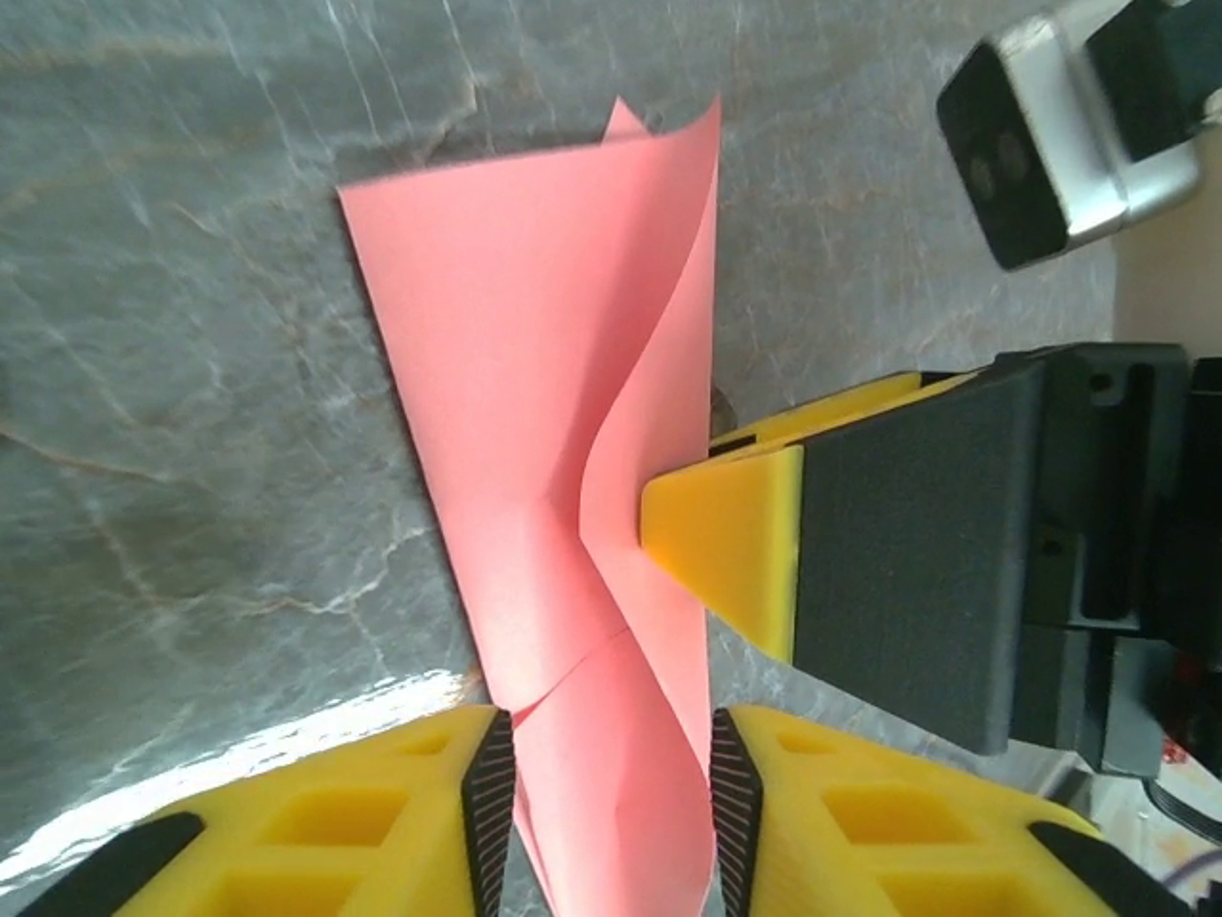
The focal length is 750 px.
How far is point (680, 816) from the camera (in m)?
0.182
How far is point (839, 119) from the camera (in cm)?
21.6
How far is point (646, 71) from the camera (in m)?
0.161
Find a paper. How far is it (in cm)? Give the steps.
Pixel: (541, 281)
Edge pixels: (523, 837), (530, 155)
Apparent span = sqrt((530 - 523)**2 + (837 - 155)**2) = 682 px
Real span ~ 13.2 cm
Depth = focal length * real span / apparent span = 750 * 13.2 / 682 = 14.5 cm
